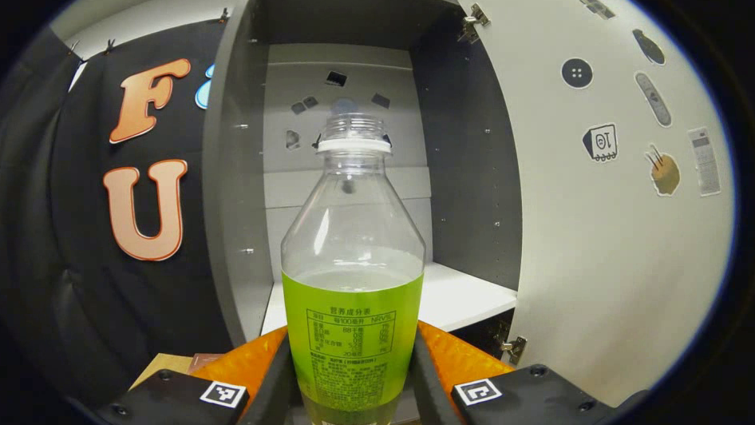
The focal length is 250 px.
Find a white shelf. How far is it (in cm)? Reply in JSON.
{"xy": [455, 296], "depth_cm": 33.6}
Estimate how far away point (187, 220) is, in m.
0.592
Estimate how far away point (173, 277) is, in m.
0.589
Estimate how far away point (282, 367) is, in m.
0.091
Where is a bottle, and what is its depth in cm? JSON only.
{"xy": [352, 294], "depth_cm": 8.4}
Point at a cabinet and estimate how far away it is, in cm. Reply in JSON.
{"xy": [231, 182], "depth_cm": 25.2}
